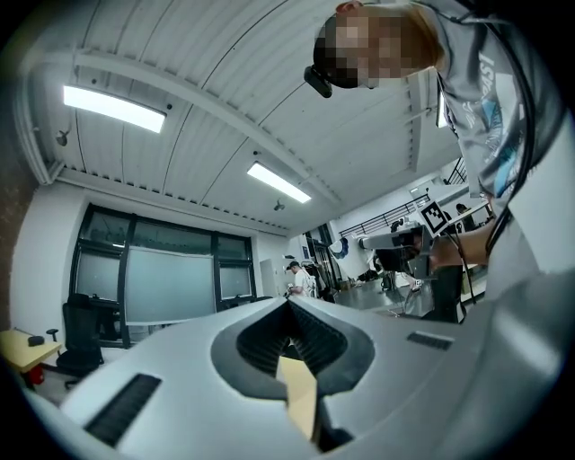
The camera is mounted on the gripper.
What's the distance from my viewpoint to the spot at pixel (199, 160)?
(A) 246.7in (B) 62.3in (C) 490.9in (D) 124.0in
B
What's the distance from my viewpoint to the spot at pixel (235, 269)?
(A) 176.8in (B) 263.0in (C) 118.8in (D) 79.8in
C
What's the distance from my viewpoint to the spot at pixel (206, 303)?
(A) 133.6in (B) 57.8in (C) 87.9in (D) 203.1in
C
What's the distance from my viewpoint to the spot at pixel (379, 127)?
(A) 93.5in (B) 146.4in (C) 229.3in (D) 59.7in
D
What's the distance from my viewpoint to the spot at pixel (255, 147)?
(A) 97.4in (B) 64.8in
B
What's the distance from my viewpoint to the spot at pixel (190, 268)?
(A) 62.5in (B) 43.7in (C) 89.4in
C
